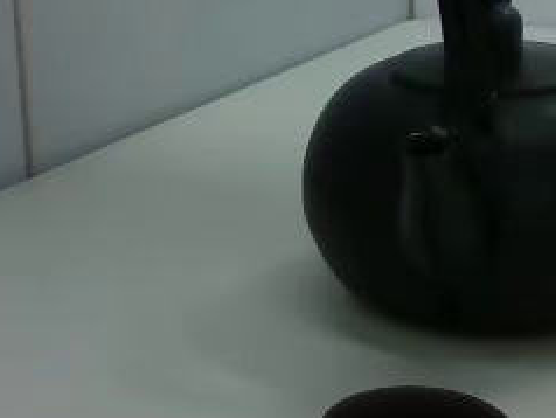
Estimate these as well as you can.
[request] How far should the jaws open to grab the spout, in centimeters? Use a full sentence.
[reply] In reality, the spout is 2.8 centimetres wide.
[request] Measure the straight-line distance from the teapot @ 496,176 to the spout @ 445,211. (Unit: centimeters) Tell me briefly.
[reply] Straight-line distance, the teapot @ 496,176 to the spout @ 445,211: 3.0 centimetres.
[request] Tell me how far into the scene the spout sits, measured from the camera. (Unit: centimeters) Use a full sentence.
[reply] Seen from the camera, the spout lies at a depth of 43.4 centimetres.
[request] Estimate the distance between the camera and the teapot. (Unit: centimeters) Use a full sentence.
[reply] The distance between the lens and the teapot is 45.5 centimetres.
